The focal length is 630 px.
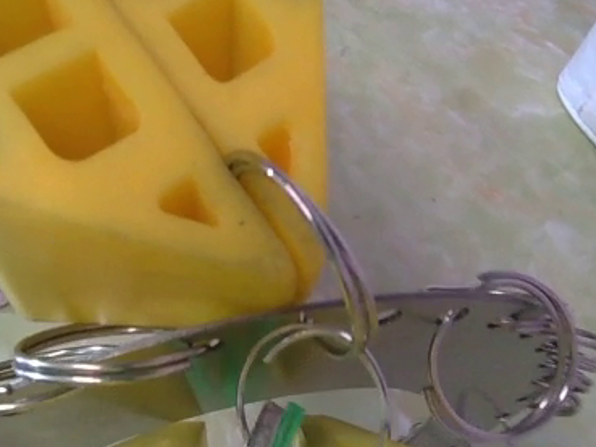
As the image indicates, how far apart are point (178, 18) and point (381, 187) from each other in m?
0.282

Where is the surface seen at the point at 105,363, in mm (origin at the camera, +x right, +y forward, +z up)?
(-23, 75, -17)

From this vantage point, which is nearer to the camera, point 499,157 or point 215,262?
point 215,262

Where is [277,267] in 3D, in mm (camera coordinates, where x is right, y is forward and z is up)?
(-2, 67, -5)

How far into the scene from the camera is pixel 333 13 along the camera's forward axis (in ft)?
1.431

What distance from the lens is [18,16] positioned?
0.065m

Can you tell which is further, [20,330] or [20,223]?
[20,330]

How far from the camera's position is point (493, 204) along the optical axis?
1.164 feet

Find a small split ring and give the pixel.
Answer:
[322, 239]

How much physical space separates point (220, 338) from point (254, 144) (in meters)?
0.024

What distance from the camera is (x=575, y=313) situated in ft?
1.052

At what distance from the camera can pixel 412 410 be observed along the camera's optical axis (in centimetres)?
26.8

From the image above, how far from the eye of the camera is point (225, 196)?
0.066 metres

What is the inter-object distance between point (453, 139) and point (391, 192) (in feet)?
0.209

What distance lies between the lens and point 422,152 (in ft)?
1.208

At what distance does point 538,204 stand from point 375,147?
95mm

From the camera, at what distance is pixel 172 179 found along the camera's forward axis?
2.51 inches
